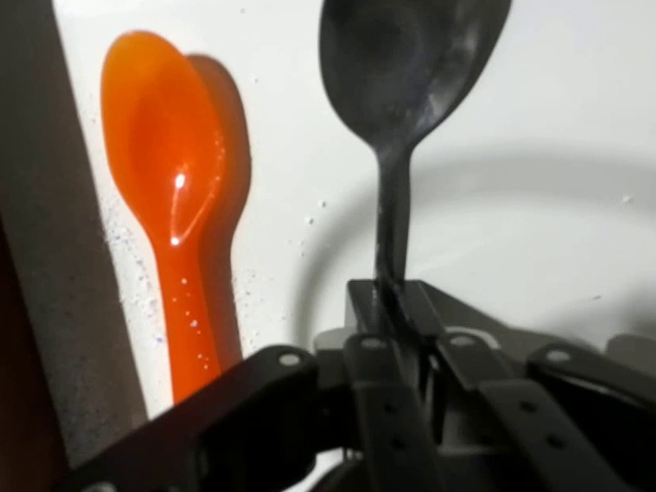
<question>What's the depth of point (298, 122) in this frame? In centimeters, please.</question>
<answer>~16.2 cm</answer>
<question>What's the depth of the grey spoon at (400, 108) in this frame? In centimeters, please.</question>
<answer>~15.7 cm</answer>
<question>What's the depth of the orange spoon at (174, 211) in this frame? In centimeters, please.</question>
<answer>~16.0 cm</answer>
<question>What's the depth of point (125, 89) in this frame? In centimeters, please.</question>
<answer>~15.1 cm</answer>
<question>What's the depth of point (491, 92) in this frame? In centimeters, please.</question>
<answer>~15.8 cm</answer>
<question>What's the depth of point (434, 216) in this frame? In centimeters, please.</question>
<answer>~16.9 cm</answer>
